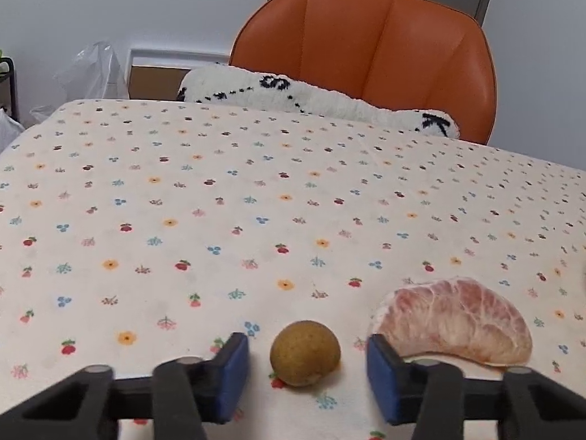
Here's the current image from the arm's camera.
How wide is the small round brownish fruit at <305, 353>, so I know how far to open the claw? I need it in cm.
Around 2.8cm, I'd say.

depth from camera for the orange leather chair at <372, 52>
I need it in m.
It's 0.739m away.

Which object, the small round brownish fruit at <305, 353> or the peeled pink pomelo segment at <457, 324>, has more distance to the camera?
The peeled pink pomelo segment sits farther back.

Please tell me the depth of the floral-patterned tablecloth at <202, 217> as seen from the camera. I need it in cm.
The depth is 24.6cm.

